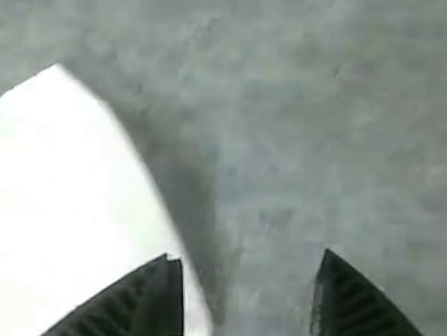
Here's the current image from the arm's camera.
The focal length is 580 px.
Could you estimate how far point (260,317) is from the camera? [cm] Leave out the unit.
17.8
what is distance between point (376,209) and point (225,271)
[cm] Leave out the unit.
4.8
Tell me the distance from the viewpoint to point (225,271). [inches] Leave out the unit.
6.8
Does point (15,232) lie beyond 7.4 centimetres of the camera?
yes
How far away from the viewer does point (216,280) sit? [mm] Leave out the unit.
175
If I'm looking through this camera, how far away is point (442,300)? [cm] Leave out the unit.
17.8
